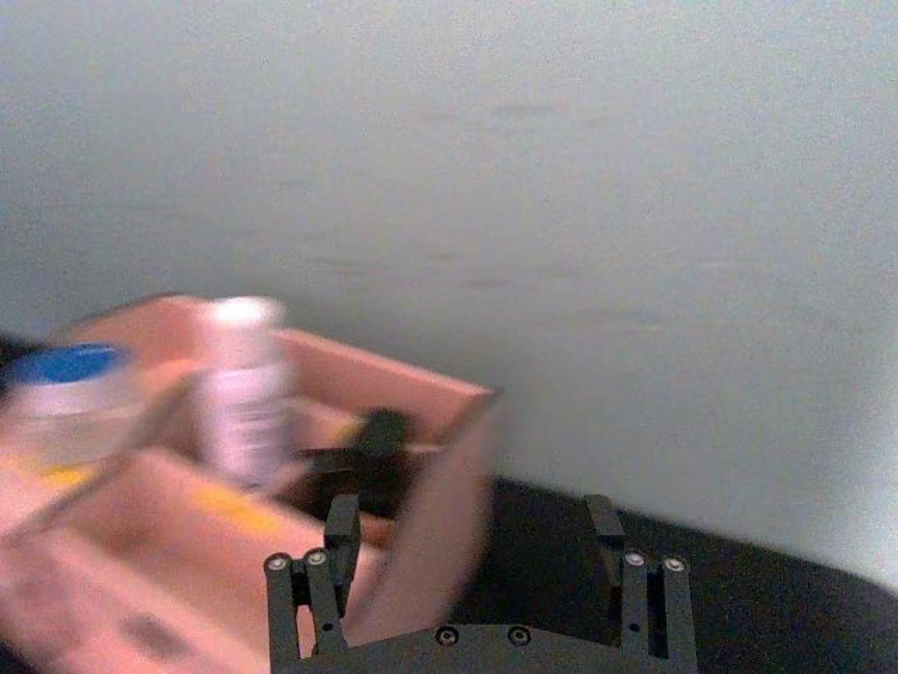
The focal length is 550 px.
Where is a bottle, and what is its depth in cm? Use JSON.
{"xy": [247, 382], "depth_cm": 27.6}
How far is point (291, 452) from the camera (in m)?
0.31
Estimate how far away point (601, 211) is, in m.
0.36
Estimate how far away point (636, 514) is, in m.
0.43
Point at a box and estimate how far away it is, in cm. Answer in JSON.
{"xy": [160, 548], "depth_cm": 32.1}
